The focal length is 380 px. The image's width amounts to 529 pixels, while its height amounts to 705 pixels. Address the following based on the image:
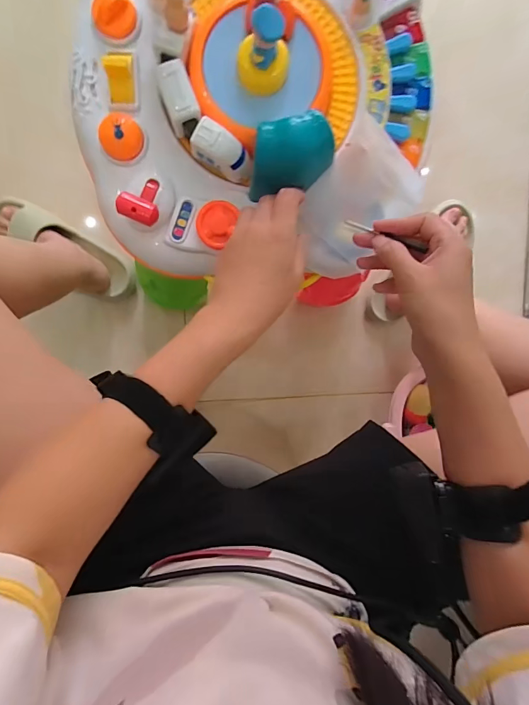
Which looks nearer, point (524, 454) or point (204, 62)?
point (524, 454)

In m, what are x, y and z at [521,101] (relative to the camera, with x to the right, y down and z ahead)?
(0.476, -0.466, 0.705)

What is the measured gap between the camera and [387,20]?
1.306 ft

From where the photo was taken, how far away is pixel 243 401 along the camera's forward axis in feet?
2.246

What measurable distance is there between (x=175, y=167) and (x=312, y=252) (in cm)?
16.6

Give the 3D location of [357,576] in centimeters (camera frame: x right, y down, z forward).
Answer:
(9.0, 21.8, 37.0)

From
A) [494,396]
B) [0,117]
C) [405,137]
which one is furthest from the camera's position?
[0,117]

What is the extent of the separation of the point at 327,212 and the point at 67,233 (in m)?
0.465

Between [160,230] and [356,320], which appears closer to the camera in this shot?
[160,230]

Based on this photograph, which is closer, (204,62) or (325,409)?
(204,62)

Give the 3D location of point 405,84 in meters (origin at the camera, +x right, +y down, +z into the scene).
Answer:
(0.151, -0.287, 0.407)

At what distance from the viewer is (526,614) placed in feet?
0.799

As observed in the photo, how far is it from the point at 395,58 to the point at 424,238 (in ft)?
0.785

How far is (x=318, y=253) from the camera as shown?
41.2cm

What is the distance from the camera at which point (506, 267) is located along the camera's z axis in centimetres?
73.7

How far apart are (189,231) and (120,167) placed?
92 millimetres

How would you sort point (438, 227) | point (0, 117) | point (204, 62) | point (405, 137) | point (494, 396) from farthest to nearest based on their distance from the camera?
point (0, 117) → point (405, 137) → point (204, 62) → point (438, 227) → point (494, 396)

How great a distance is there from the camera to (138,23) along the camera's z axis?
0.372 meters

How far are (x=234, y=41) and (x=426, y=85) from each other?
20.6 centimetres

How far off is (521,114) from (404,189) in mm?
517

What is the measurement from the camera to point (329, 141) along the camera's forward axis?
1.125 ft

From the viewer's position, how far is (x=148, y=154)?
384mm

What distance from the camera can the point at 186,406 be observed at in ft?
0.921
